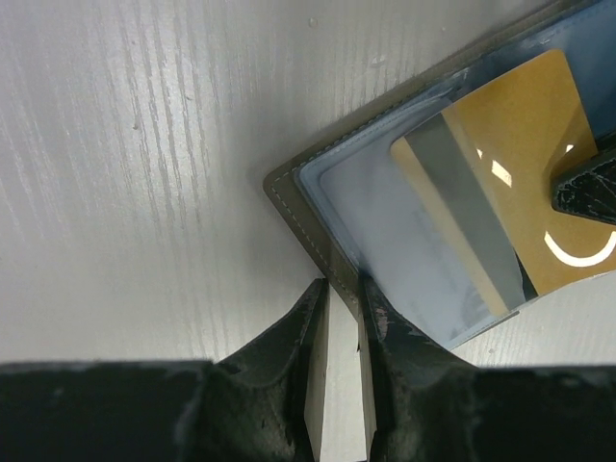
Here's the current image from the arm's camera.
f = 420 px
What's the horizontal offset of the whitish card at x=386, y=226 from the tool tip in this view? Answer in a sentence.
Measured left/right from the fingertips, the whitish card at x=386, y=226 sits 0.6 inches to the right.
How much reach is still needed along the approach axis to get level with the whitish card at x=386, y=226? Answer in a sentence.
The approach-axis offset between the TCP and the whitish card at x=386, y=226 is 0.4 inches.
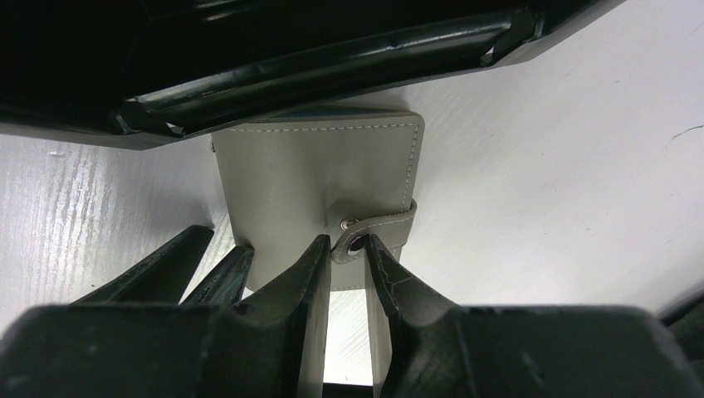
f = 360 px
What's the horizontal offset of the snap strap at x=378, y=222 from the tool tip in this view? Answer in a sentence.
Measured left/right from the fingertips, the snap strap at x=378, y=222 sits 0.5 inches to the right.
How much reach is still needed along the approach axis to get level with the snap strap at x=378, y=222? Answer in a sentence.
The approach-axis offset between the TCP and the snap strap at x=378, y=222 is 0.4 inches.
